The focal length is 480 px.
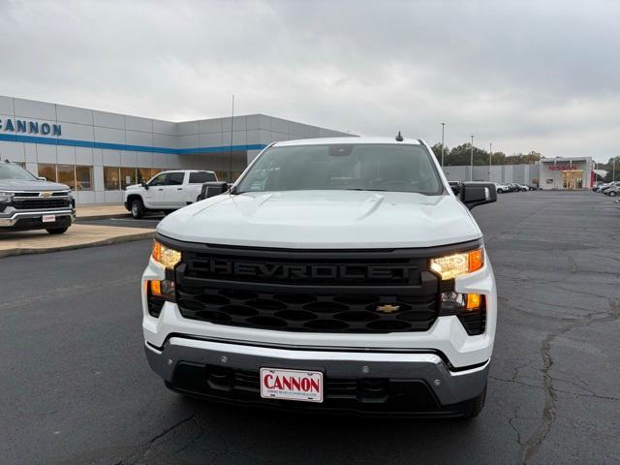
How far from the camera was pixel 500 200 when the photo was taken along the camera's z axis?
44906mm

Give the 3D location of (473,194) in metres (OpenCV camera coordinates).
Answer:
(1.39, -0.33, 4.06)

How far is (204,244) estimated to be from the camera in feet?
8.11

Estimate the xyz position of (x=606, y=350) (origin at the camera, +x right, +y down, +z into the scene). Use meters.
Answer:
(2.67, 1.06, 4.27)

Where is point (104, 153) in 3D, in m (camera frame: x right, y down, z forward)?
(-12.42, -4.76, 28.70)

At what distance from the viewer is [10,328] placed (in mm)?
4887

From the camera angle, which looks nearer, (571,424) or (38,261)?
(571,424)

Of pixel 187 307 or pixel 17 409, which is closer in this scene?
pixel 187 307

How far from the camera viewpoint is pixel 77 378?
144 inches

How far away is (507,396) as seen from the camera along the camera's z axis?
3342 mm

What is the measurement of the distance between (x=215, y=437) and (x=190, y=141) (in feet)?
106

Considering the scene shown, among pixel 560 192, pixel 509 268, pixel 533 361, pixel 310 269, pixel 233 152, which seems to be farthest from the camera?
pixel 560 192

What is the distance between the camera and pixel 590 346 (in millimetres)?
4375

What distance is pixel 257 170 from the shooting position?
4297mm

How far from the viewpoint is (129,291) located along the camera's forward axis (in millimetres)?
6547

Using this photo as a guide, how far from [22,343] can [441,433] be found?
3.83 metres

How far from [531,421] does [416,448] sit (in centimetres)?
86

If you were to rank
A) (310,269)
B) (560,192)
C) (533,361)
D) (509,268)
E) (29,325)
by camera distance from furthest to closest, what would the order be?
1. (560,192)
2. (509,268)
3. (29,325)
4. (533,361)
5. (310,269)

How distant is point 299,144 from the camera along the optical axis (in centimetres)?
459

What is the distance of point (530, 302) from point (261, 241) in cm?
480

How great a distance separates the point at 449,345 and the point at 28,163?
27.9 m

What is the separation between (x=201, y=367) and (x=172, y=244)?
67 cm

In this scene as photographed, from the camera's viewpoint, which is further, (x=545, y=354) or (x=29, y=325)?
(x=29, y=325)
